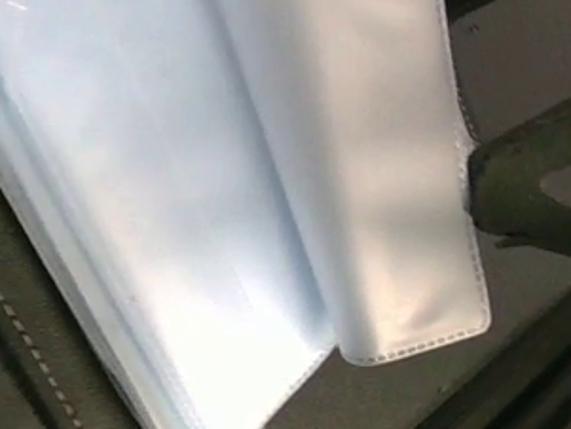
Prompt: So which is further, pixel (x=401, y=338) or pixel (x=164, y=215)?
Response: pixel (x=401, y=338)

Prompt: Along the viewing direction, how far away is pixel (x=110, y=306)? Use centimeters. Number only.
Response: 12.1

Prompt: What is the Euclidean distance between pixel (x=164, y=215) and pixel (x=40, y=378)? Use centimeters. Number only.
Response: 3.5

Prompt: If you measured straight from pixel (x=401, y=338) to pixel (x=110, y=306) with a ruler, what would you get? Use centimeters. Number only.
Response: 6.3

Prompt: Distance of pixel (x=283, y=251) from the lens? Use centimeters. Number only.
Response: 15.1

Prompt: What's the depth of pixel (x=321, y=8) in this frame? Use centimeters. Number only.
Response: 13.5

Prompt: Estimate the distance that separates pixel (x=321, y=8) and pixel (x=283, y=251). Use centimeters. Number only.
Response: 4.7

